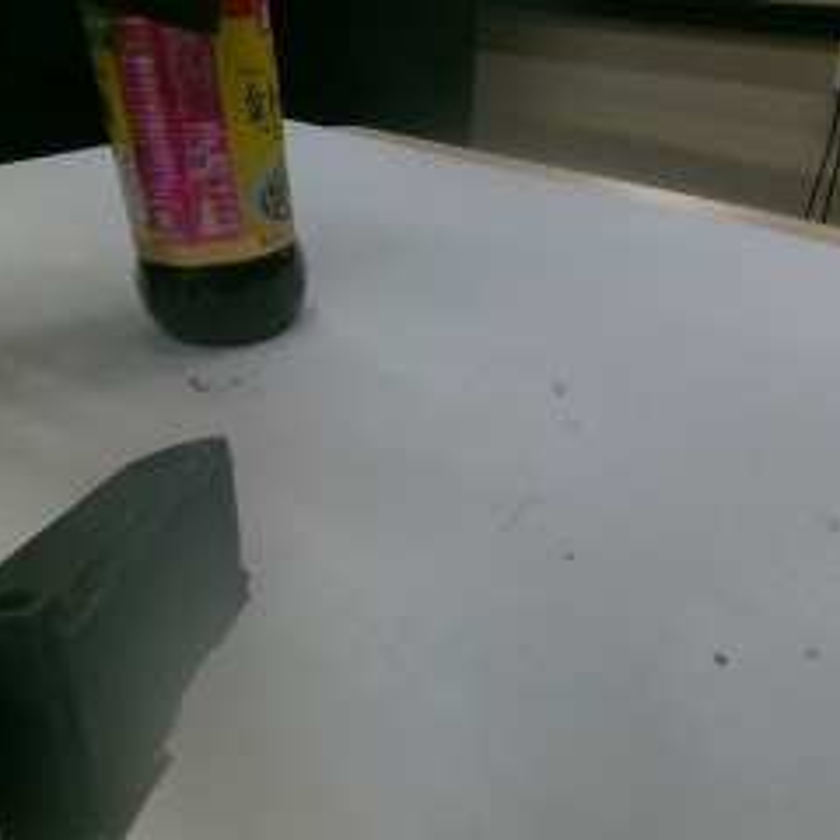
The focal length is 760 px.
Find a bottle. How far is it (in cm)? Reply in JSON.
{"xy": [208, 159], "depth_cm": 26.5}
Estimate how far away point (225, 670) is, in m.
0.168
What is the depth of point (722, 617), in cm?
18.5
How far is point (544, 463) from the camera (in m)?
0.237
